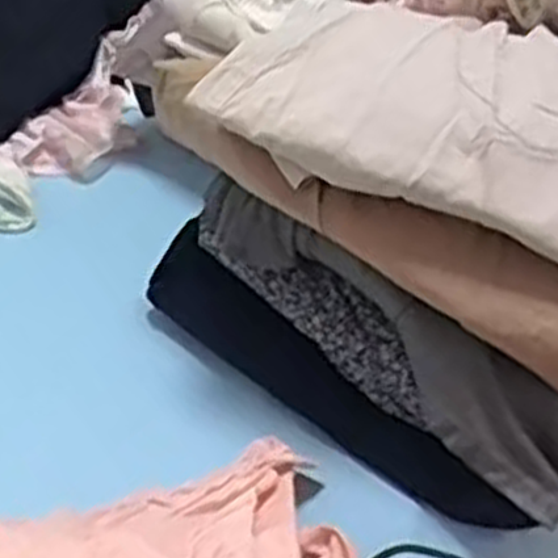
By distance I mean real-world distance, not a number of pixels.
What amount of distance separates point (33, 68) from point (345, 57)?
473 millimetres

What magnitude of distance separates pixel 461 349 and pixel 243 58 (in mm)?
223

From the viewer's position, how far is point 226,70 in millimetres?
626

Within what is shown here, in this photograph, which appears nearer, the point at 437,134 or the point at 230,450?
the point at 437,134

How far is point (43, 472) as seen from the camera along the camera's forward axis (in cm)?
74.1

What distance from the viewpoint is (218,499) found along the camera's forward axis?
60.7 cm

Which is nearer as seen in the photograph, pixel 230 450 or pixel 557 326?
pixel 557 326

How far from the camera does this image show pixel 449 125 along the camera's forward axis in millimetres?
586

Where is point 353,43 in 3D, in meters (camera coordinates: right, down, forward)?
(0.046, -0.146, 0.630)

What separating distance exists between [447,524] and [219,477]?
0.486 feet

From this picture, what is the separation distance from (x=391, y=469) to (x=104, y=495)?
20.7cm

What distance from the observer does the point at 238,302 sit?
72.7cm

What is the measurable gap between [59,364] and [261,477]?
0.778ft

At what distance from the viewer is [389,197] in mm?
600

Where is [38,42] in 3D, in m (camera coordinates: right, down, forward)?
(-0.244, -0.240, 1.013)

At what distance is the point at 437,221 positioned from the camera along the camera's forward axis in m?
0.59

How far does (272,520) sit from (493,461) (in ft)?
0.47

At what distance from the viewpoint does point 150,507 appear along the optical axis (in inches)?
24.28

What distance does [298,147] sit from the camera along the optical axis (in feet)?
1.94

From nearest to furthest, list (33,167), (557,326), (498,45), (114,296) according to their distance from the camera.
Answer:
(557,326)
(498,45)
(114,296)
(33,167)

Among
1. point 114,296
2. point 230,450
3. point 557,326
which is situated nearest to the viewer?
point 557,326

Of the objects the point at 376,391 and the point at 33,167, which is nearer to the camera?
the point at 376,391

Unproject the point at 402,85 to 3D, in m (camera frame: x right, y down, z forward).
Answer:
(0.073, -0.114, 0.603)
